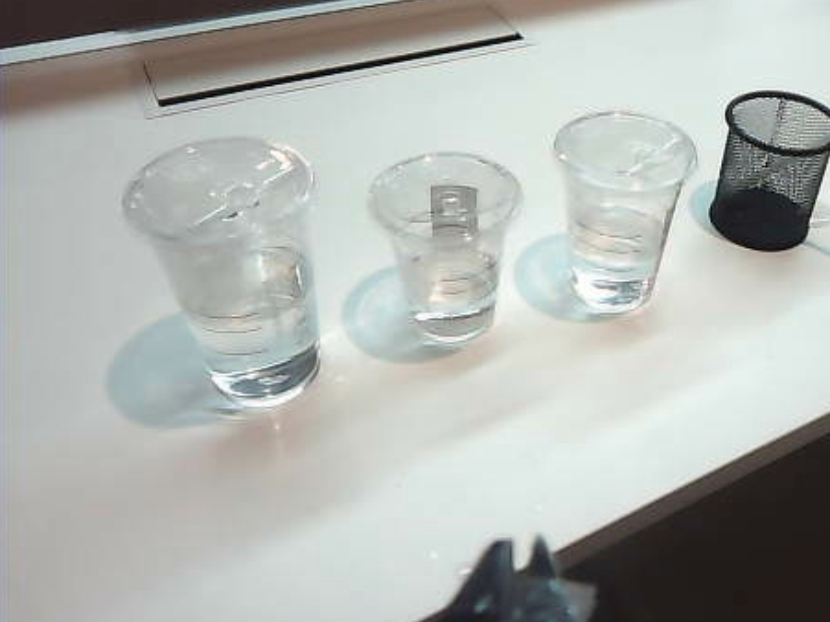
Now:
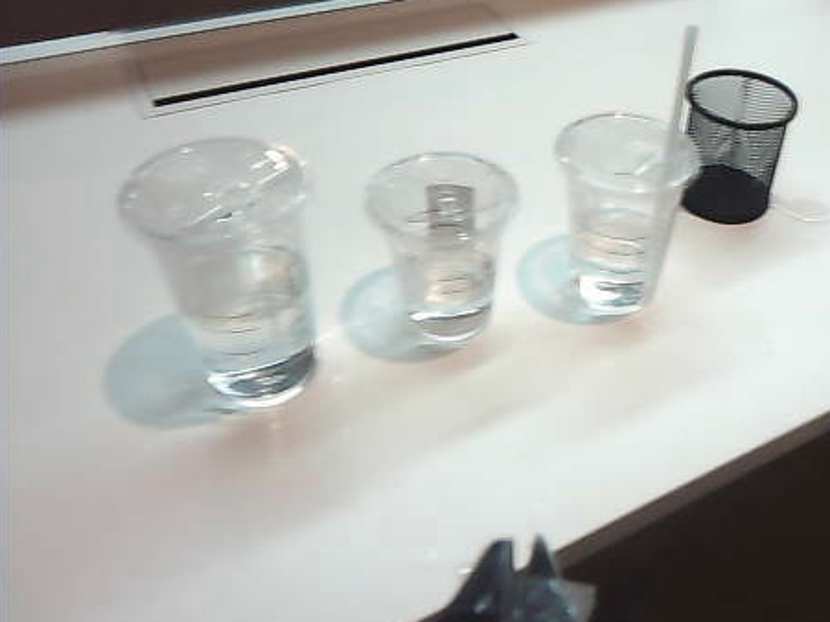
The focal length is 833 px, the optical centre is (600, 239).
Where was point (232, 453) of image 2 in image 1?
[235, 452]
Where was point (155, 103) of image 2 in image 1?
[160, 103]
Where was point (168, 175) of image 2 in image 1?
[172, 176]
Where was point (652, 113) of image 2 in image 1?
[649, 111]
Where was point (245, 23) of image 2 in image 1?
[250, 22]
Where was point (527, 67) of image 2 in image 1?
[530, 67]
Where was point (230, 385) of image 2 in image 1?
[233, 385]
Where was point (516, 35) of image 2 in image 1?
[520, 36]
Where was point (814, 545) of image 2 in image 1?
[815, 546]
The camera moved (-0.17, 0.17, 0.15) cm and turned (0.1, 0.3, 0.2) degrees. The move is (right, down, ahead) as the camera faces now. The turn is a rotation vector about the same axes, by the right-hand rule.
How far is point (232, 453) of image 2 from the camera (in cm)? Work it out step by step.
Same point in image 1: (235, 452)
Lens distortion: small
Corrected for the turn = (235, 452) rotated by (-0.1, -0.3, -0.2) degrees = (230, 455)
Shift in x = 230 - 232 = -2 px, too small to triangulate
Estimated depth ~ 49.6 cm
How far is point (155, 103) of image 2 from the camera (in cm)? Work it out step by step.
Same point in image 1: (160, 103)
Lens distortion: small
Corrected for the turn = (160, 103) rotated by (-0.1, -0.3, -0.2) degrees = (154, 106)
Shift in y = 106 - 103 = 3 px, too small to triangulate
Estimated depth ~ 78.2 cm
